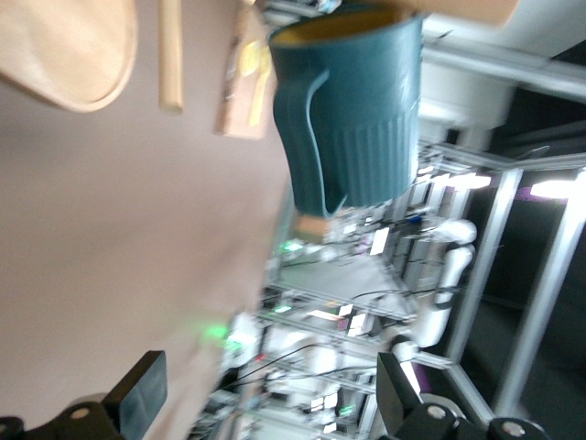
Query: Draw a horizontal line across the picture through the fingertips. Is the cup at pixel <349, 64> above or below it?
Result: above
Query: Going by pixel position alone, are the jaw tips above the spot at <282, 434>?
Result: yes
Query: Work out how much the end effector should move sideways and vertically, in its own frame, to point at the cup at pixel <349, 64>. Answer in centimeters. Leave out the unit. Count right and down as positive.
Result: (+3.4, -13.4)
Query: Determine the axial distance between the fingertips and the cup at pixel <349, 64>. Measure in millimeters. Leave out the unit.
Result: 7
